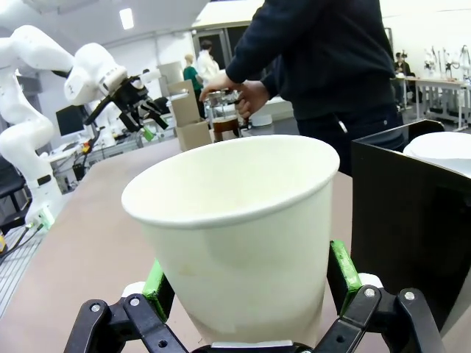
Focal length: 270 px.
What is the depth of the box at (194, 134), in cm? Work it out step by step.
Physical size ≈ 9.6 cm
Endpoints: (178, 139), (209, 131)
Size in the image = √((209 - 178)² + (139 - 131)²) = 32 px
Distance = focal length · physical size / size in the image = 270 · 9.6 / 32 = 81.0 cm
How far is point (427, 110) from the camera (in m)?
4.195
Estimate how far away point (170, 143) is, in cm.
102.3
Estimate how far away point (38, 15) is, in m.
2.168
